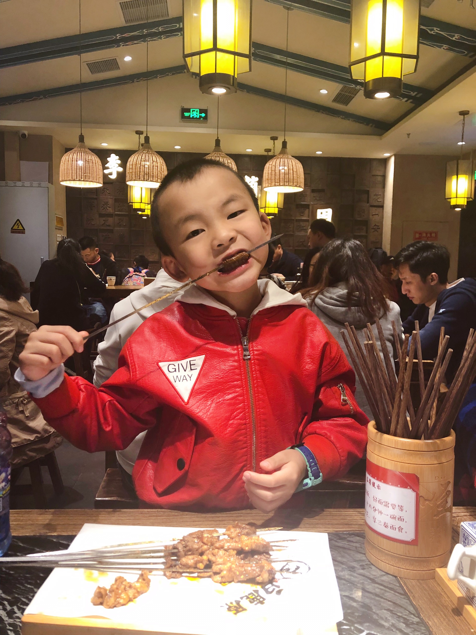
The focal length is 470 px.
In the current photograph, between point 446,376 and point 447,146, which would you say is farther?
point 447,146

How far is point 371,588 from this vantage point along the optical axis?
65cm

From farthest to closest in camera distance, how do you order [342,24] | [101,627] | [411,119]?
[411,119] > [342,24] > [101,627]

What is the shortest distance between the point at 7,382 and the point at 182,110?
6489 millimetres

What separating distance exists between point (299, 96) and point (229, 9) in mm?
5497

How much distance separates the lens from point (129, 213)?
8.80 m

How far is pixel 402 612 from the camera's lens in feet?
1.98

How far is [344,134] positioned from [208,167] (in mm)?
7413

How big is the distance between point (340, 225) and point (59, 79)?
5244mm

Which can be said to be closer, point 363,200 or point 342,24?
point 342,24

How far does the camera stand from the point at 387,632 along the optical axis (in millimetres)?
563

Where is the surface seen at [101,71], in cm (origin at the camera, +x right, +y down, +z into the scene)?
(-203, -365, 702)

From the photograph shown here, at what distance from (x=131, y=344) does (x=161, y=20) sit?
6.30m

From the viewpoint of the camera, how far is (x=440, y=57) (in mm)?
5395

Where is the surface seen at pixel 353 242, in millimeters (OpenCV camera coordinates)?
(535, -346, 2201)

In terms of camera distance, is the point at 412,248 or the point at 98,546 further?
the point at 412,248

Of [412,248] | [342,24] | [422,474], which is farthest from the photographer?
[342,24]

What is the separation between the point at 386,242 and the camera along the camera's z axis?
8.72 metres

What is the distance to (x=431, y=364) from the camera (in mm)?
1550

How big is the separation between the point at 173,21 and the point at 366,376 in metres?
6.69

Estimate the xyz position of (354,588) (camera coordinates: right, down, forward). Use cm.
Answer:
(16, 37, 64)

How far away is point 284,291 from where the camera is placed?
3.83ft

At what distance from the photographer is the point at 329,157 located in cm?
884
